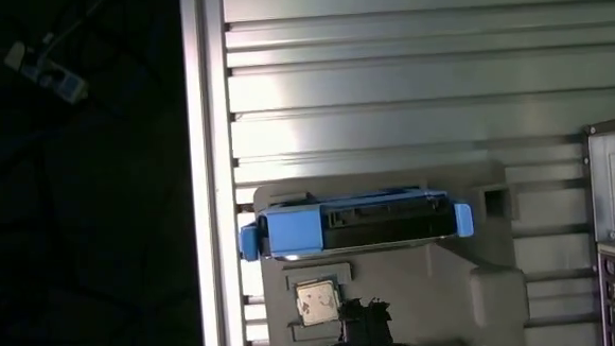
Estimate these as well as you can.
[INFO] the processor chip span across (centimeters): 3
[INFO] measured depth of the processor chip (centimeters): 34
